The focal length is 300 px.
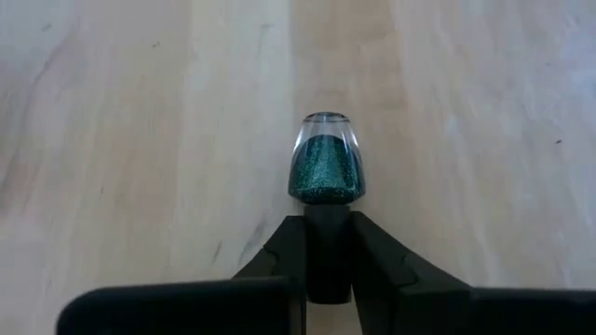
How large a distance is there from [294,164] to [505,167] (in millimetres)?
75

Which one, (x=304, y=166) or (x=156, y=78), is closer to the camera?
(x=304, y=166)

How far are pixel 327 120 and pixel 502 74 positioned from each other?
0.242 ft

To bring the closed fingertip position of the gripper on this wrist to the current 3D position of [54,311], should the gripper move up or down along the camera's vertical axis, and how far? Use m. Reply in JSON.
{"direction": "down", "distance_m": 0.024}

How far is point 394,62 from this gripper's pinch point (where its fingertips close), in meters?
0.065

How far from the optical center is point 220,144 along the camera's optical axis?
10.5 centimetres

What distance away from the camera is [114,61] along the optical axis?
0.111m

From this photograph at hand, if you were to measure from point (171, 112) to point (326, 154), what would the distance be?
0.059 metres

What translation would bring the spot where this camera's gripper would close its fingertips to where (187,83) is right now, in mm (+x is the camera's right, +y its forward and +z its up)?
(-51, 0, 51)

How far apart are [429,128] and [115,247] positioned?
0.373 feet

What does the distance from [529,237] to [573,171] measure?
0.030 m

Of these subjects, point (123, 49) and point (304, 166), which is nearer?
point (304, 166)

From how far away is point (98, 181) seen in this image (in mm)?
101

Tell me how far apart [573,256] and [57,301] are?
0.545 feet

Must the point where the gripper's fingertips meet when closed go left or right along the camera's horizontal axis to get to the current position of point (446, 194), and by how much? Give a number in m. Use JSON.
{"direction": "right", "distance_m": 0.040}

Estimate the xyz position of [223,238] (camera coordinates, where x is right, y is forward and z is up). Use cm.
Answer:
(-2.5, 9.8, -2.2)

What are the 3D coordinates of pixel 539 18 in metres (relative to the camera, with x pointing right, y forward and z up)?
(0.095, 0.119, 0.061)

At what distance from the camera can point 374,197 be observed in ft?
0.334

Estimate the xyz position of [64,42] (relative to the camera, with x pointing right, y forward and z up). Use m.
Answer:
(-0.089, 0.113, 0.048)

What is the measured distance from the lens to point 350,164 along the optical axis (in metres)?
0.090

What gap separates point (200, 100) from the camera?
10.9 cm

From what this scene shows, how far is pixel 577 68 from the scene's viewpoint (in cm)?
11.4

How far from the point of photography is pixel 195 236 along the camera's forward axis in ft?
0.321

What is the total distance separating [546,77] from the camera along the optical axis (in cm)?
11.3

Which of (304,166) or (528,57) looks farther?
(528,57)
